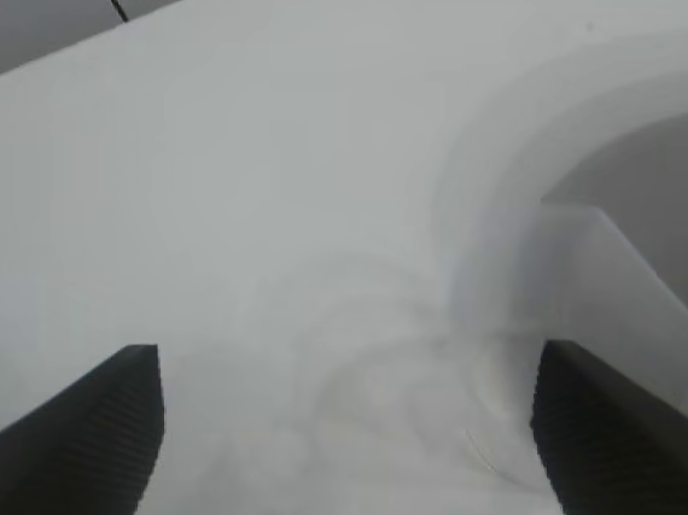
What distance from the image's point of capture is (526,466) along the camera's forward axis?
0.23m

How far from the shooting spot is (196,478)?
247mm

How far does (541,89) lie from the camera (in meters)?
0.30

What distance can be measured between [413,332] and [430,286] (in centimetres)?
2.2

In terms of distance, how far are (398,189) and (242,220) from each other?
7.6cm

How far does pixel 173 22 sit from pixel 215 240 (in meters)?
0.16

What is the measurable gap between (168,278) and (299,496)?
0.379 feet

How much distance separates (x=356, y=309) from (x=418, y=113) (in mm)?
108

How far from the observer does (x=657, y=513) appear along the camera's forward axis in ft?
0.27

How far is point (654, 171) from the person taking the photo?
271mm

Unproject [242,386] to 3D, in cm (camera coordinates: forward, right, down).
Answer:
(26.1, -4.2, 5.3)

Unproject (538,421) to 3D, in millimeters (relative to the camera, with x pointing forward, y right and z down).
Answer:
(123, 38, 32)

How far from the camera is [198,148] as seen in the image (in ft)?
1.06

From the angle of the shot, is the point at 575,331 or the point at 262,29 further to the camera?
the point at 262,29

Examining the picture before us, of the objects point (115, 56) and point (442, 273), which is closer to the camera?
point (442, 273)

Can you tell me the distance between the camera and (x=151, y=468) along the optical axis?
120 millimetres

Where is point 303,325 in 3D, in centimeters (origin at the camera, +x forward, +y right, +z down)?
(26.9, -1.7, 2.9)

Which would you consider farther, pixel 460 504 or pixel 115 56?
pixel 115 56

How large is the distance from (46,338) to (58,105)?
0.14 metres

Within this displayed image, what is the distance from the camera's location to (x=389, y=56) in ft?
1.08

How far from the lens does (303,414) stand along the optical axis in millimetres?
252
